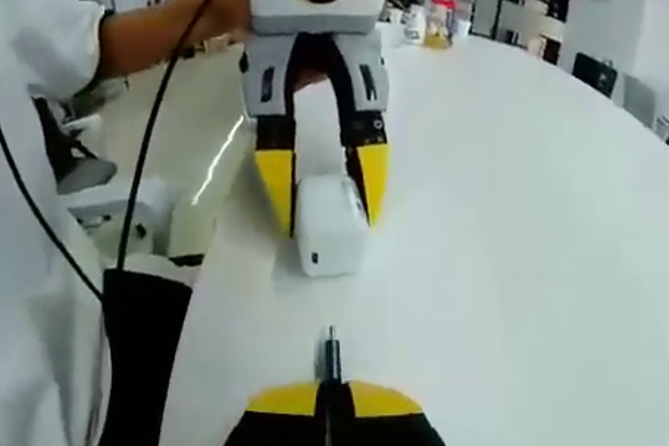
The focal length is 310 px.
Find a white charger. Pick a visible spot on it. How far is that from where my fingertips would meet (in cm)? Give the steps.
Where the fingertips would meet: at (358, 374), depth: about 12.8 cm
White charger: at (331, 227), depth: about 14.7 cm
Ahead = object depth - fingertip depth = 14.7 - 12.8 = 1.9 cm
Right of the fingertips: about -1.2 cm
Down from the fingertips: about -6.5 cm
Distance = sqrt(ahead^2 + right^2 + down^2) = sqrt(1.9^2 + (-1.2)^2 + (-6.5)^2) = 6.9 cm
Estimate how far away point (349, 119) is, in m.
0.175
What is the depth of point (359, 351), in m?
0.138
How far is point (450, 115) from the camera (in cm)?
34.3
